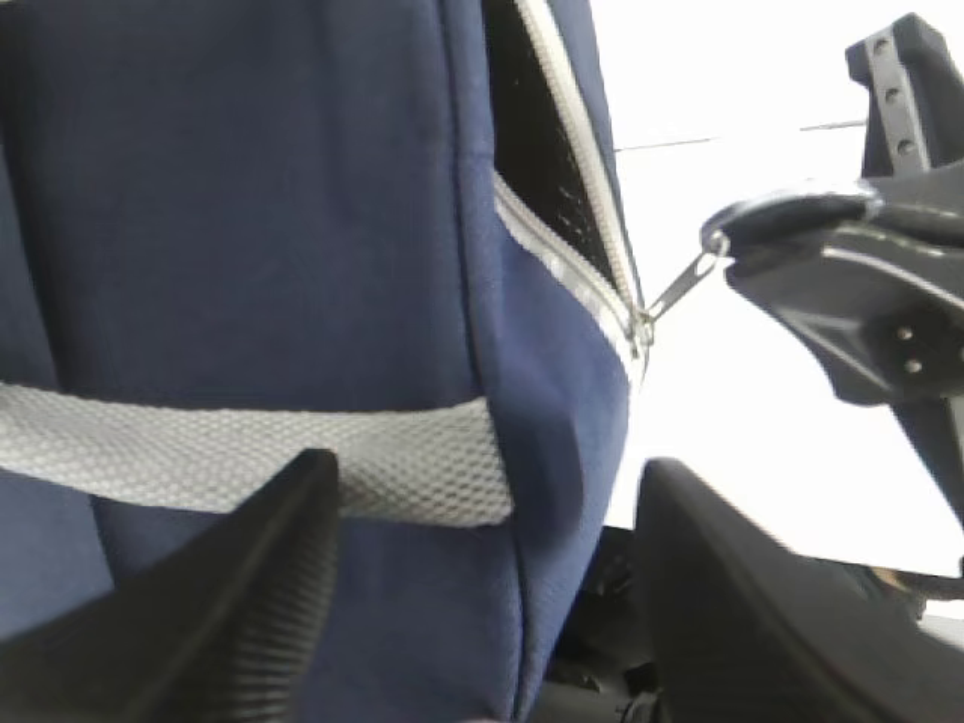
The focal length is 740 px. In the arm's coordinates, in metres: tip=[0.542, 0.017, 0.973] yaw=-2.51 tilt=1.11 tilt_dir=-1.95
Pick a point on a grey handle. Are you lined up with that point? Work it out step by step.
Grey handle: pixel (228, 454)
Going straight down, the gripper lands at: (412, 547)
Offset right in the picture ≈ -0.022 m
Offset up in the picture ≈ 0.016 m
Picture right, in the arm's axes = (cos(yaw), sin(yaw)) = (cos(-2.51), sin(-2.51)) = (-0.807, -0.590)
Picture up, in the arm's axes = (-sin(yaw), cos(yaw)) = (0.590, -0.807)
Move = offset right · picture right + offset up · picture up = -0.022 · (-0.807, -0.590) + 0.016 · (0.590, -0.807) = (0.027, 0.000) m
Target = tip + move = (0.542, 0.017) + (0.027, 0.000) = (0.569, 0.017) m
Distance to move = √(0.027² + 0.000²) = 0.027 m
Lined up (within 0.02 m)? 0.027 ≥ 0.02, so no
